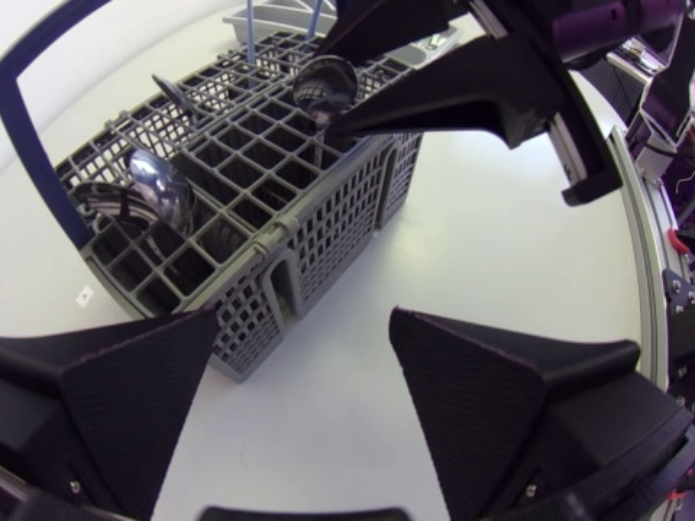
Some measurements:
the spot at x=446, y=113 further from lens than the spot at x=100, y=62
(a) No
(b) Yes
a
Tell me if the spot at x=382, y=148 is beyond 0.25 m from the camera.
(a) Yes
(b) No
b
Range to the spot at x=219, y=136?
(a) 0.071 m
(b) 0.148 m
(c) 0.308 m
b
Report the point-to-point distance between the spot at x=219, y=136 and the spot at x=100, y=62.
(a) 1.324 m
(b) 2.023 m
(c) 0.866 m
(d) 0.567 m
d
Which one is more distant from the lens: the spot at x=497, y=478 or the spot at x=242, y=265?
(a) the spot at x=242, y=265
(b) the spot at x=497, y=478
a
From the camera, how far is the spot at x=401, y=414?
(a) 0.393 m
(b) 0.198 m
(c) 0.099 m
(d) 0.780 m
b
